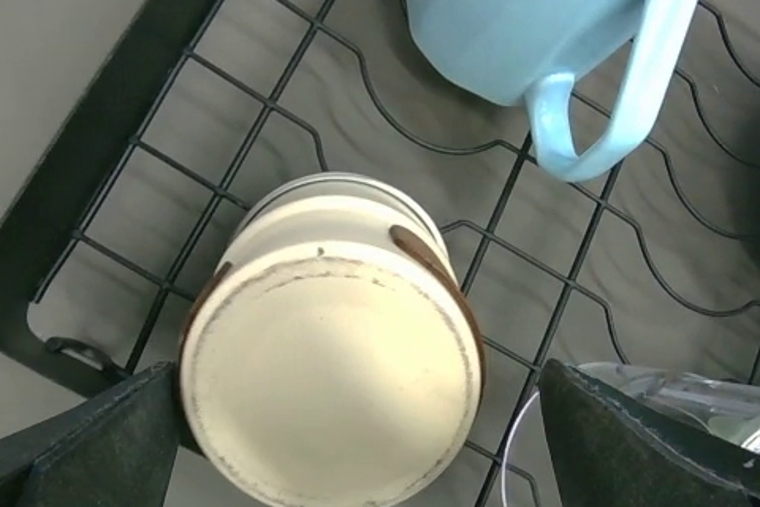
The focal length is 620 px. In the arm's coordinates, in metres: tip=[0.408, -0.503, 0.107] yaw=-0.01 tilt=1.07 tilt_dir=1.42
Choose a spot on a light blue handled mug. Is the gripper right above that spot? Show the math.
Light blue handled mug: pixel (523, 2)
Going straight down, the gripper lands at: (360, 376)
Gap right in the image ≈ 0.050 m
Gap up in the image ≈ 0.110 m
Image right, in the arm's axes = (cos(yaw), sin(yaw)) = (cos(-0.01), sin(-0.01)) = (1.000, -0.010)
Image up, in the arm's axes = (-sin(yaw), cos(yaw)) = (0.010, 1.000)
Move = gap right · image right + gap up · image up = 0.050 · (1.000, -0.010) + 0.110 · (0.010, 1.000) = (0.051, 0.110) m
New position = tip + move = (0.408, -0.503) + (0.051, 0.110) = (0.459, -0.393) m
Length of the move = √(0.051² + 0.110²) = 0.121 m
Lined up (within 0.02 m)? 0.121 ≥ 0.02, so no
